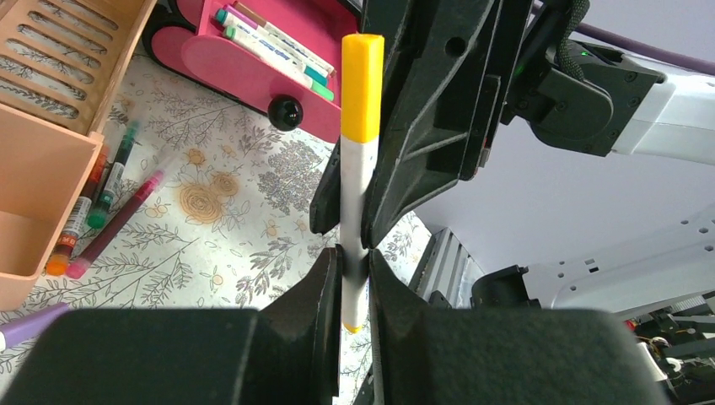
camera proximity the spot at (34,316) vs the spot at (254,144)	the spot at (34,316)
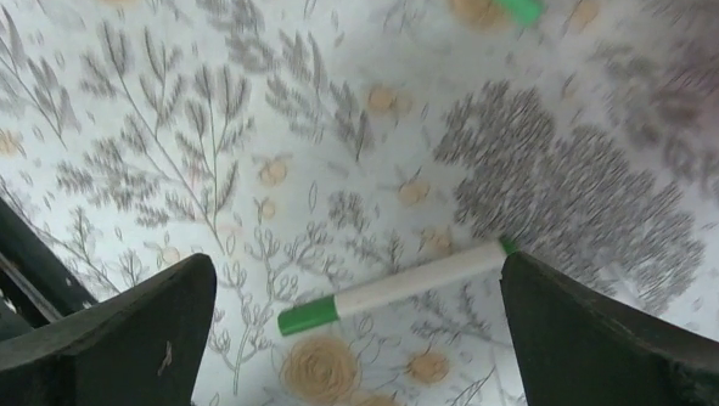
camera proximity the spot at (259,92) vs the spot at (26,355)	the spot at (26,355)
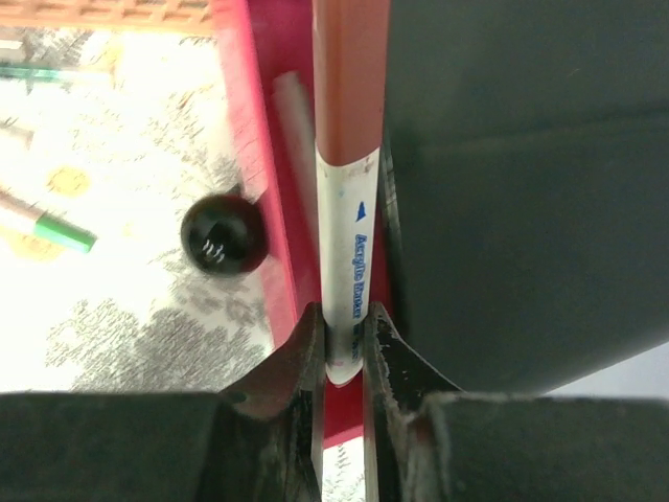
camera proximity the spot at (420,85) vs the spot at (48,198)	the spot at (420,85)
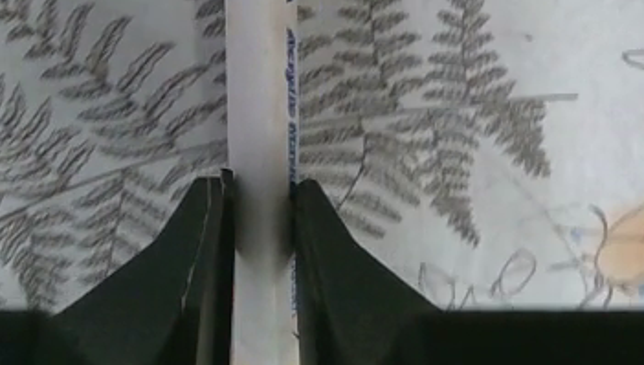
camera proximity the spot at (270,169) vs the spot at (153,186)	the spot at (270,169)
